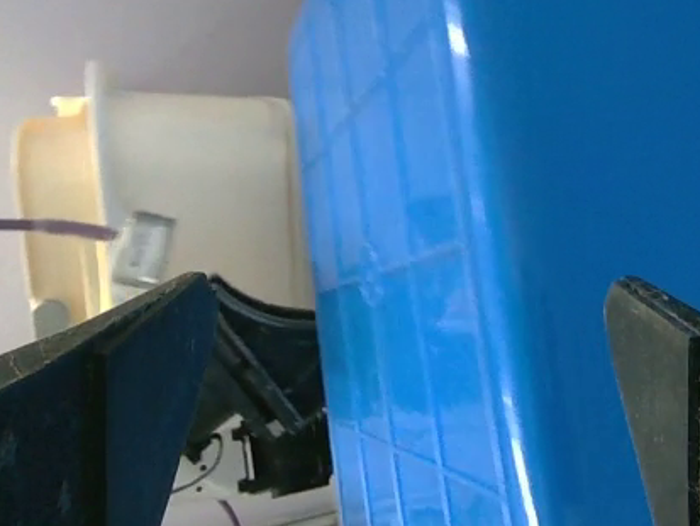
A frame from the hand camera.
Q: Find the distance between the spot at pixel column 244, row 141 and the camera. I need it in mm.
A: around 526 mm
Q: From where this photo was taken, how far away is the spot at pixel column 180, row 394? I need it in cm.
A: around 13.3 cm
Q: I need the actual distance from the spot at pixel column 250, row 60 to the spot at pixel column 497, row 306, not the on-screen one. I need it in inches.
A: around 31.3 in
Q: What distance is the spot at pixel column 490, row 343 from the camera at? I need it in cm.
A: around 18.8 cm
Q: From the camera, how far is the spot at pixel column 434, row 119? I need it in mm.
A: around 207 mm
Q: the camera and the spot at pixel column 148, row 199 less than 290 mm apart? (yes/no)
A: no
